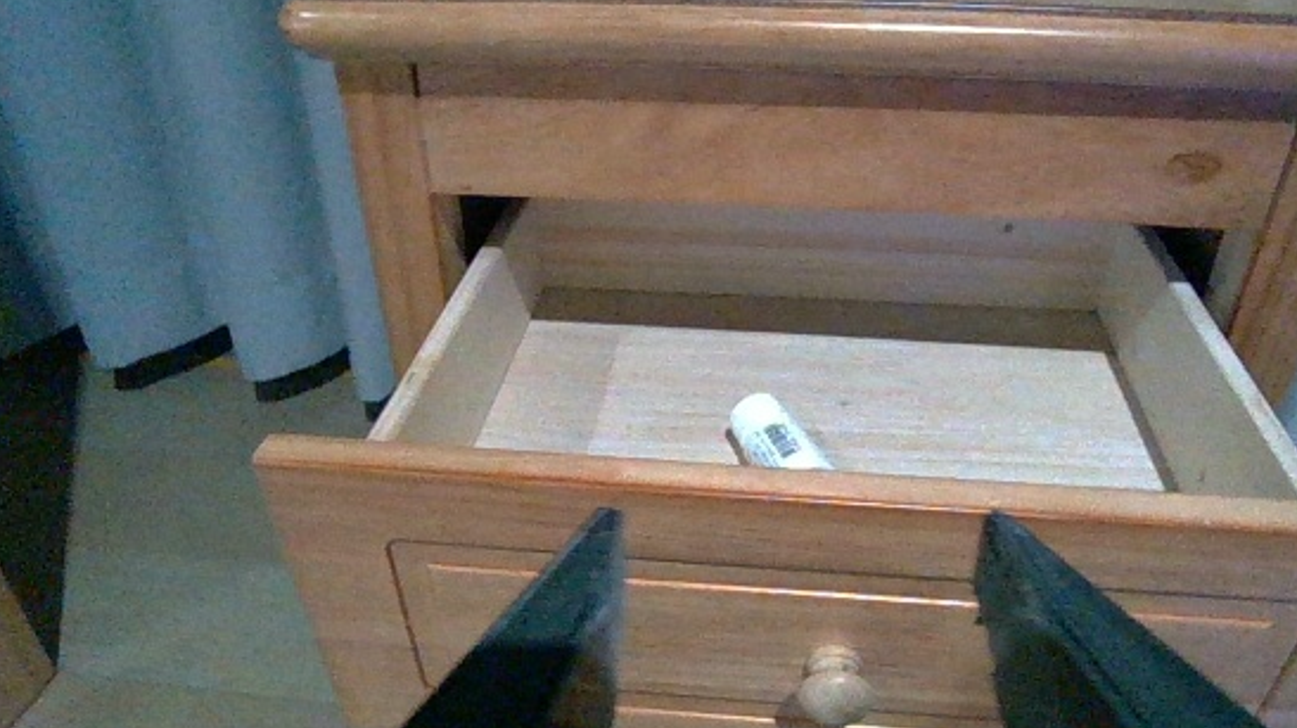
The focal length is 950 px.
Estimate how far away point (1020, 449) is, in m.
0.460
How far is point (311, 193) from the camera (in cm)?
88.9
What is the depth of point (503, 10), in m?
0.386
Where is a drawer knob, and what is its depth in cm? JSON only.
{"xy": [835, 695], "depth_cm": 31.0}
